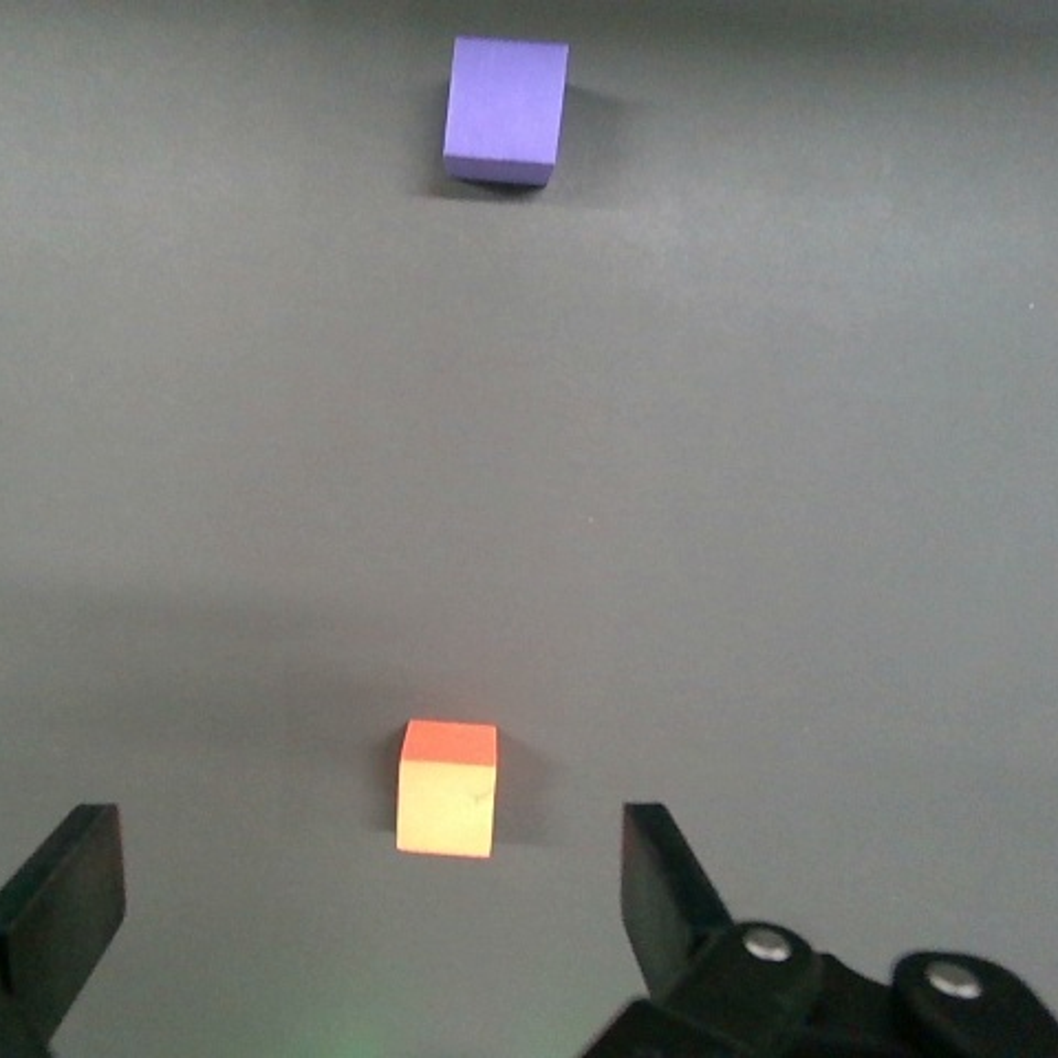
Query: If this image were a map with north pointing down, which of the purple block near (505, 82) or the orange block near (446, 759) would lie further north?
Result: the orange block
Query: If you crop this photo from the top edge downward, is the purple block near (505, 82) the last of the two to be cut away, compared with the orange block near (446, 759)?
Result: no
